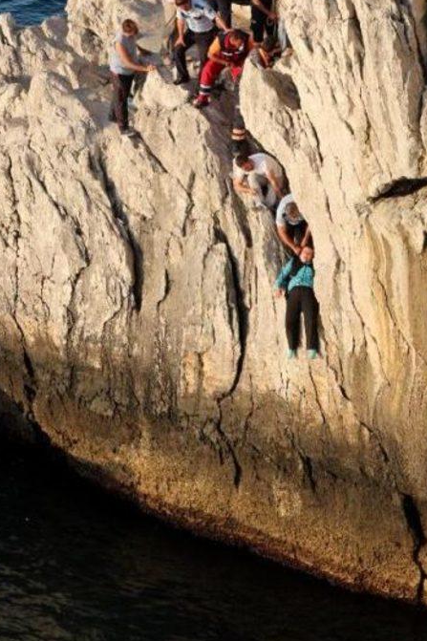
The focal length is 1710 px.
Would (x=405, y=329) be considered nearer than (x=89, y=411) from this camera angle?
Yes

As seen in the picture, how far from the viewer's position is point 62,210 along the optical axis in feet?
126

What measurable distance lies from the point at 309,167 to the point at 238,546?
29.8 feet

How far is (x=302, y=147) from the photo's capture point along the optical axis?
112 feet

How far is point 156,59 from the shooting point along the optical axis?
38.4 metres

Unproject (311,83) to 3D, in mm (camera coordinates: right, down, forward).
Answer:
(1912, -4602, 33136)

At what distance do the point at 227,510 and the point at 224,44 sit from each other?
1023 cm

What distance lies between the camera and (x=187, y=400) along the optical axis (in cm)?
3767

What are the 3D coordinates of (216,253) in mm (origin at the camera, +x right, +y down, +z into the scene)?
(61, -1425, 36392)

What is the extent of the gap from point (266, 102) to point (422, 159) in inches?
159

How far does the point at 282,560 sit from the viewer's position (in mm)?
37645

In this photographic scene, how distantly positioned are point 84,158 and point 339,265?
22.7 ft

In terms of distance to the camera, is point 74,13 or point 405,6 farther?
point 74,13

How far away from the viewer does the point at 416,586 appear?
36.3m

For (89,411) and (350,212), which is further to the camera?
(89,411)

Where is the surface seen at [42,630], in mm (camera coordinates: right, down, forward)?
(-3567, 6473, 35720)

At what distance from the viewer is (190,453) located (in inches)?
1497

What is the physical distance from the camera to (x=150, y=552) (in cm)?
3799

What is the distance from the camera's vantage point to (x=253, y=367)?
36686 mm

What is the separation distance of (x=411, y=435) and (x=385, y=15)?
856 centimetres

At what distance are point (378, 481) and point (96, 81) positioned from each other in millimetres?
11775
